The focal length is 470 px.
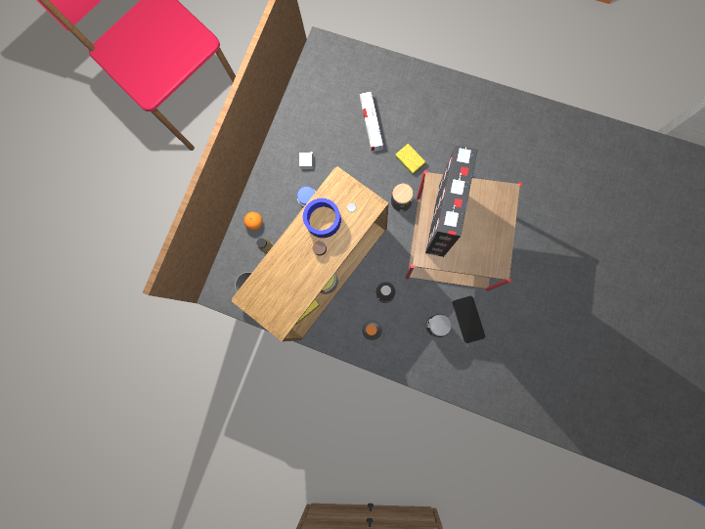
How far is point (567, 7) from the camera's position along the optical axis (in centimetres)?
240.1

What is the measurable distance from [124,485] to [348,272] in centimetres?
158.8

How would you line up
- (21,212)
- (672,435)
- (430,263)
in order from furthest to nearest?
1. (21,212)
2. (672,435)
3. (430,263)

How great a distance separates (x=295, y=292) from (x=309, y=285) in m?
0.04

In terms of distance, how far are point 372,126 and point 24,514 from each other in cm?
238.0

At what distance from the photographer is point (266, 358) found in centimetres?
222.6

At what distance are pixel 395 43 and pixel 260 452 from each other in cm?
213.0

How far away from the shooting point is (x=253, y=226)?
155.6cm

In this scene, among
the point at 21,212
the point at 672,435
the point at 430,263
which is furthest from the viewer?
the point at 21,212

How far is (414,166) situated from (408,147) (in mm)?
72

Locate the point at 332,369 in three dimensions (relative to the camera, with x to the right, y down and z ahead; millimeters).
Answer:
(-92, 492, 2201)

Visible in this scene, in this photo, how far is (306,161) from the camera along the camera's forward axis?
160.0cm

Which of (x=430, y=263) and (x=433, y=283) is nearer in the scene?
(x=430, y=263)

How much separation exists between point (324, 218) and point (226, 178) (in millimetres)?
478

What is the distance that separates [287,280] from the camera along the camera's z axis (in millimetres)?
1256

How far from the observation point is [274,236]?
5.237 ft

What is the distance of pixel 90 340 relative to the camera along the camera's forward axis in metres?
2.29

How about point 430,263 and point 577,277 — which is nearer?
point 430,263

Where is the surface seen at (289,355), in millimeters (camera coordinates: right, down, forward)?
(-298, 432, 2222)

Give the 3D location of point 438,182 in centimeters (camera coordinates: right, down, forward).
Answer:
(24.2, -23.1, 132.4)

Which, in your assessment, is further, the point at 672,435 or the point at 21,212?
the point at 21,212

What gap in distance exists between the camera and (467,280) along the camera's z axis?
152.6 cm

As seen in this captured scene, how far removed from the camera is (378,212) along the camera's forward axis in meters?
1.27
